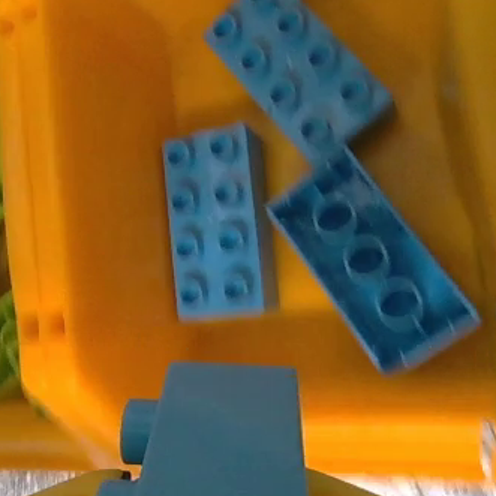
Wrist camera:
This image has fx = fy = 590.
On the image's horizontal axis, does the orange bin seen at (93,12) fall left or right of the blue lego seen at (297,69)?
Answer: Left
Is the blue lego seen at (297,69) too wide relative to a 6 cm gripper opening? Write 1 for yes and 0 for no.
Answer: 0
